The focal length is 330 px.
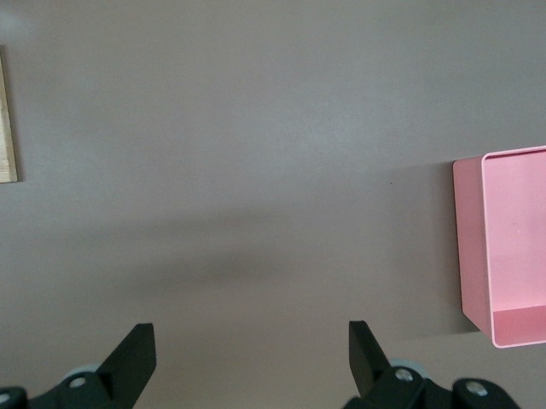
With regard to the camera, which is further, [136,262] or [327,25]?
[136,262]

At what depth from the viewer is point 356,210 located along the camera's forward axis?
614 millimetres

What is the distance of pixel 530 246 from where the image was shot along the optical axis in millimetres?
619

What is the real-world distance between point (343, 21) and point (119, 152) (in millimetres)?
465

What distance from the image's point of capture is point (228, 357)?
64.1cm

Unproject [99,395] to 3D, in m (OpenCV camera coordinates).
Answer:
(-0.052, 0.056, 0.096)

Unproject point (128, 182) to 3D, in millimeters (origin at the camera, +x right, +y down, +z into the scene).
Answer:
(-270, -43, 606)

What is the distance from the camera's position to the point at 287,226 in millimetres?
616

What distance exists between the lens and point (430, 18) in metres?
0.578

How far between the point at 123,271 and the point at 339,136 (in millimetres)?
477

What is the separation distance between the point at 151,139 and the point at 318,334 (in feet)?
1.589

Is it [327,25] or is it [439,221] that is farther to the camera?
[439,221]

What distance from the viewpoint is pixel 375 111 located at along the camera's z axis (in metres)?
0.595

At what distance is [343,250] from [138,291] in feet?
1.302

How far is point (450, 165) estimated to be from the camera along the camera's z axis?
1.990 feet

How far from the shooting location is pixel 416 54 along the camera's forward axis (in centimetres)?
58.5

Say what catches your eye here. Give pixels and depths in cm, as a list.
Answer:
- bin (513,247): 61.9 cm
